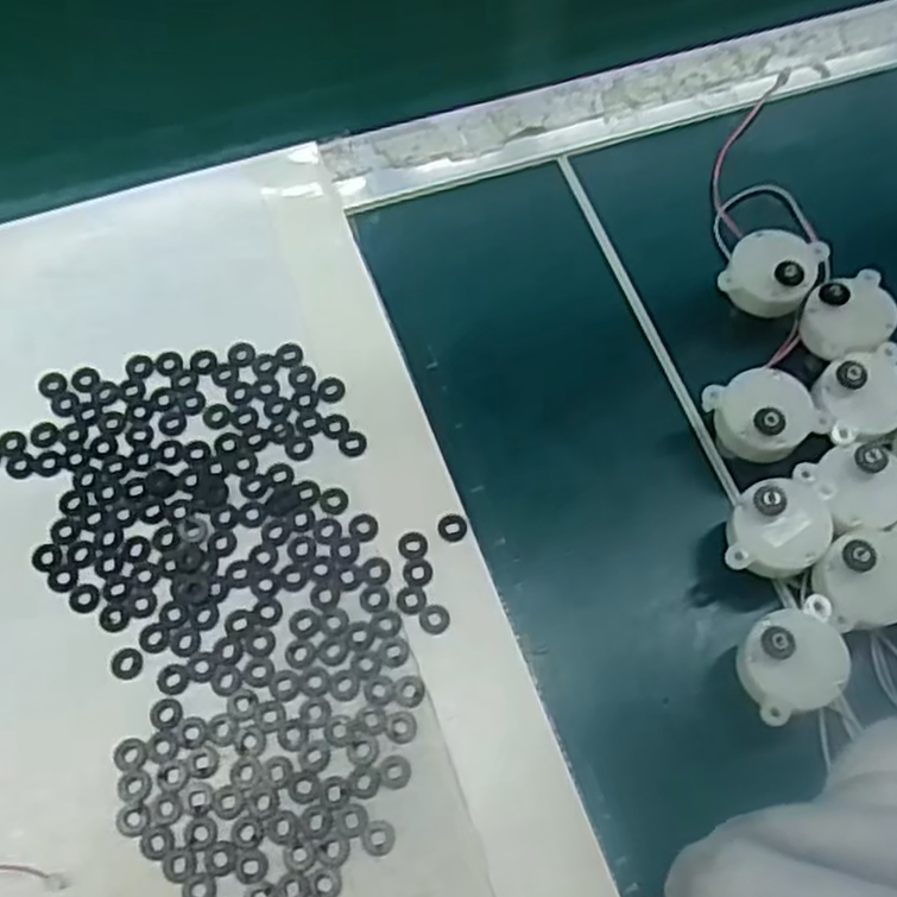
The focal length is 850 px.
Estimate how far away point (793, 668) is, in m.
0.263
